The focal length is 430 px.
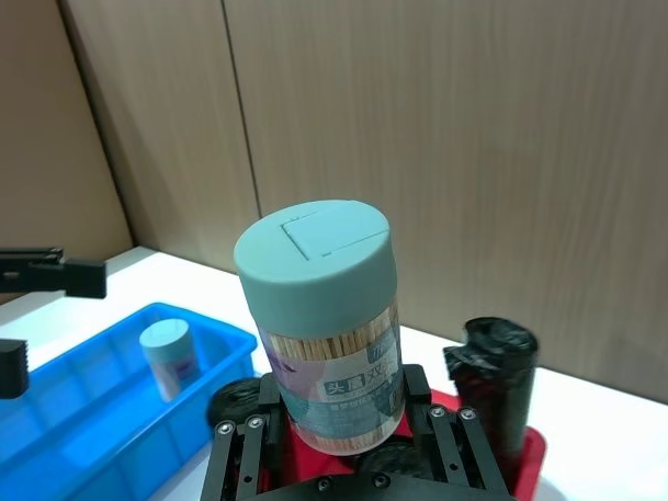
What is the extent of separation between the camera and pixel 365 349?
12.0cm

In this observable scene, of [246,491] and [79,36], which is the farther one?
[79,36]

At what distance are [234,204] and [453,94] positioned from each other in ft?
1.265

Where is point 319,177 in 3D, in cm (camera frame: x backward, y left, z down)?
(-55.3, 1.8, -9.4)

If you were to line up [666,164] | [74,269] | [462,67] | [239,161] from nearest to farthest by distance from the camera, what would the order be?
[74,269]
[666,164]
[462,67]
[239,161]

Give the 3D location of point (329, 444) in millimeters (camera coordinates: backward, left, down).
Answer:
(-142, 1, 64)

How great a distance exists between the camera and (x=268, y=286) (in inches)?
4.25

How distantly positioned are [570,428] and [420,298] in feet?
0.678

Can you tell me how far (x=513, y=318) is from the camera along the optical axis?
1.543ft

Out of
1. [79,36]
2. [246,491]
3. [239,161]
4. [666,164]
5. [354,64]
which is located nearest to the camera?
[246,491]

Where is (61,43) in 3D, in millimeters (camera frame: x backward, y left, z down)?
(-728, 463, -353)

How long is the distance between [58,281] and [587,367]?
472 millimetres

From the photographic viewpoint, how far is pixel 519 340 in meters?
0.261

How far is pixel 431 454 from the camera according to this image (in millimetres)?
131

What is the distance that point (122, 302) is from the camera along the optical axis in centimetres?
70.0

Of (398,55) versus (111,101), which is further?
(111,101)

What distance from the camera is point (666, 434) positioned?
383 millimetres

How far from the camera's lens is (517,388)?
0.257 metres

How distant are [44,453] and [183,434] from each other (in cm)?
15.6

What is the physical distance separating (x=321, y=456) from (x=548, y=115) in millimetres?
352

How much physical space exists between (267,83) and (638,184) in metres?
0.416

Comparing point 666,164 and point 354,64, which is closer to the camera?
point 666,164

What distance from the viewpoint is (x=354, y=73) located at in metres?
0.466
